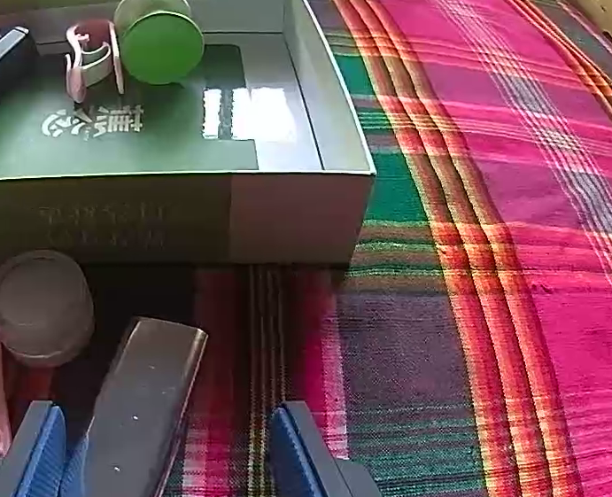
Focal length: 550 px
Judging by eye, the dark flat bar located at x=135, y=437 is 11.0cm from the camera.
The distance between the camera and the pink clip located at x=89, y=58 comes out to 20.2cm.
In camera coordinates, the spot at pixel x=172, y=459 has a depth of 11.5cm.
